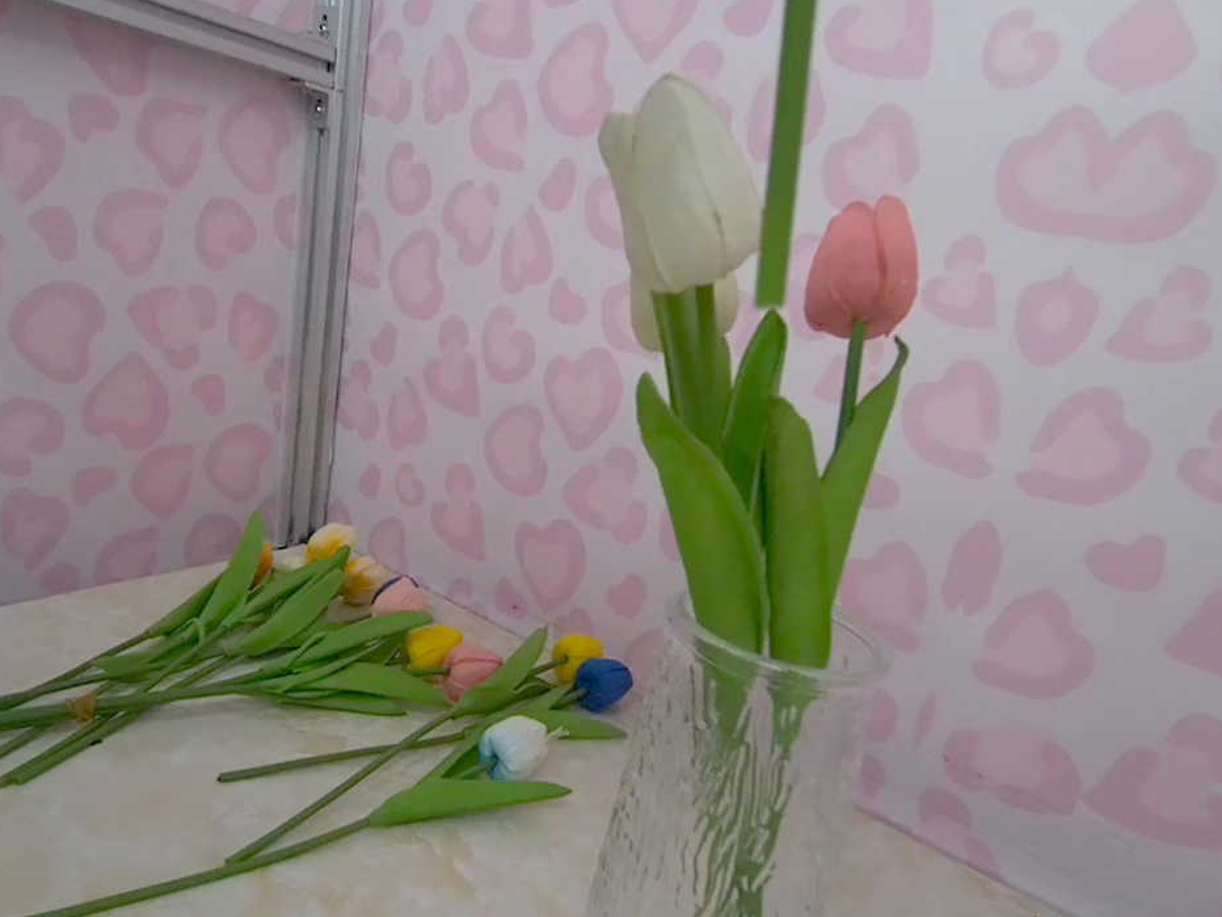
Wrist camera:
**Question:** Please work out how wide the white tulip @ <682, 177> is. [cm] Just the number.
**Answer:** 3.1

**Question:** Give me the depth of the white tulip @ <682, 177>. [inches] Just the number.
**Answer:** 8.0

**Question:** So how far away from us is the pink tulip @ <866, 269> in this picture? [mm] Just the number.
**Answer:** 288

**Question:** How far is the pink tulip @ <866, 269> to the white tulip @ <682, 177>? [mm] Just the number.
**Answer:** 112

